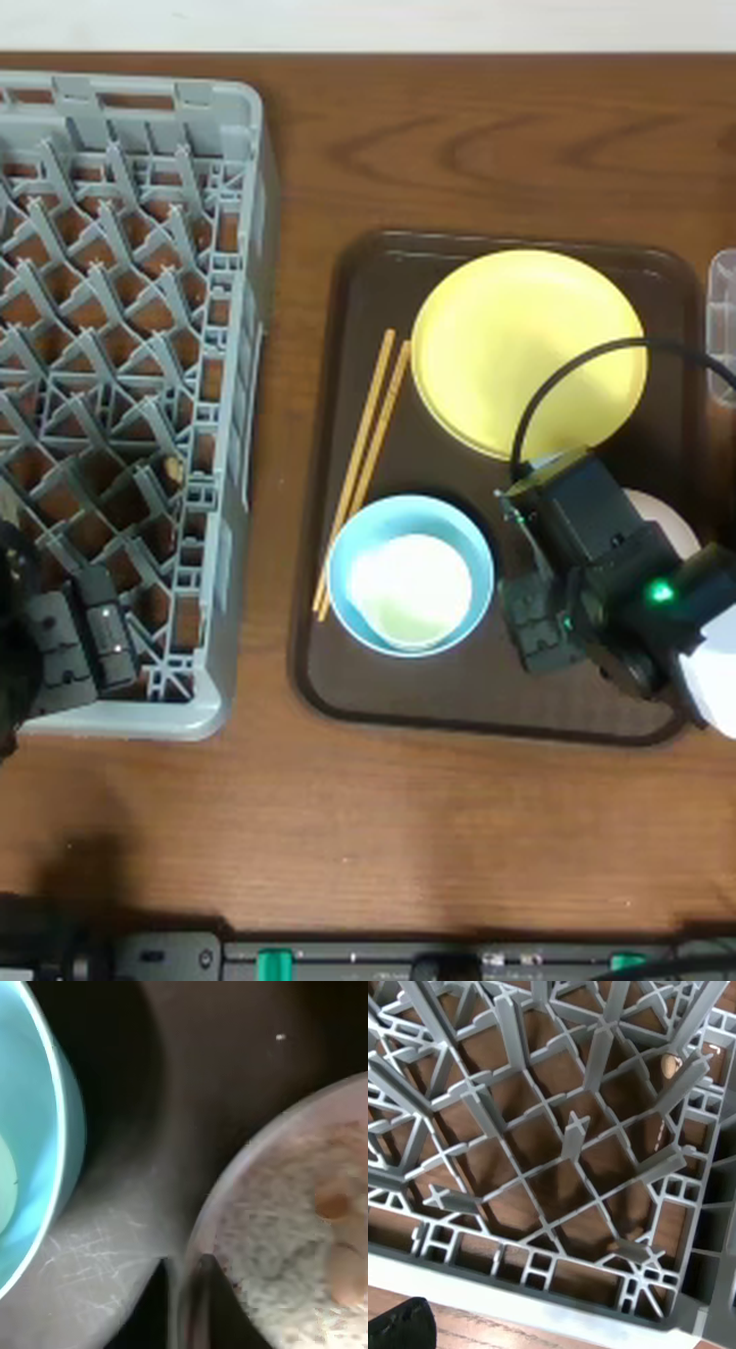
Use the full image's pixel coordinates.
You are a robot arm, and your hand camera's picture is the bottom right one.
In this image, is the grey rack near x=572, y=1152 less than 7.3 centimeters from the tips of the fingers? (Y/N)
N
